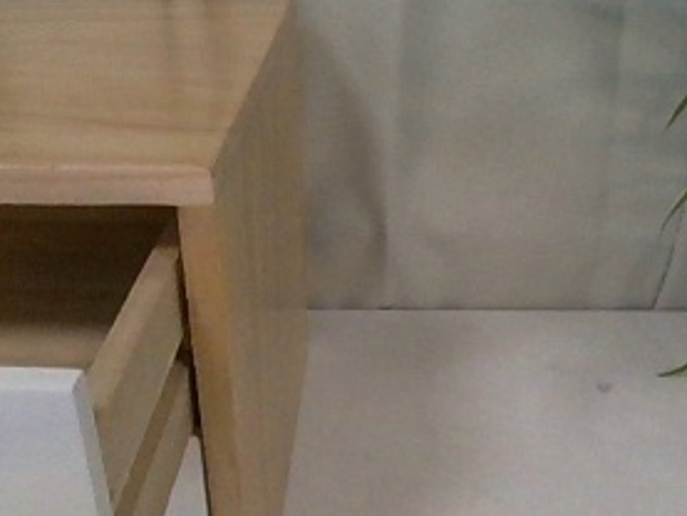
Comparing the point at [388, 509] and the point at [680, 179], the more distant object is the point at [680, 179].
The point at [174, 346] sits 30.2 cm from the camera.
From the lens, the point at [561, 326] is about 63.7 cm away.
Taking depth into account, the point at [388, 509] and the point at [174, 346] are 21.1 cm apart.
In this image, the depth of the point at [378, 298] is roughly 66.0 cm.
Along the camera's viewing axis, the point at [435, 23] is 56.9 cm out.
